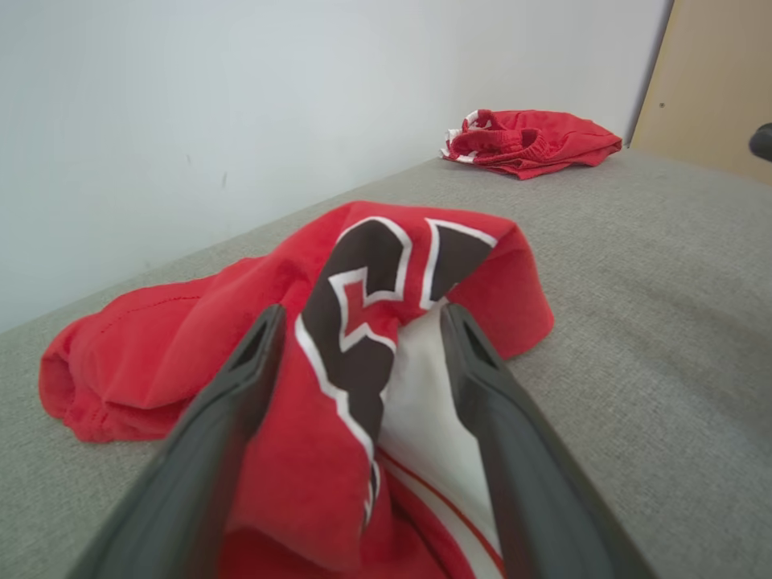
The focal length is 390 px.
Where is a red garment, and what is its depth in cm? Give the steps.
Pixel: (527, 143)
Opposite edges: (446, 143), (621, 146)
Size in the image = √((621 − 446)² + (146 − 143)²) = 175 px
Real size ≈ 19.4 cm
Distance from the camera = focal length × real size / size in the image = 390 × 19.4 / 175 = 43.2 cm
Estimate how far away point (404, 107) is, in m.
0.606
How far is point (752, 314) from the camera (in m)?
0.236
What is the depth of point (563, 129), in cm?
42.7
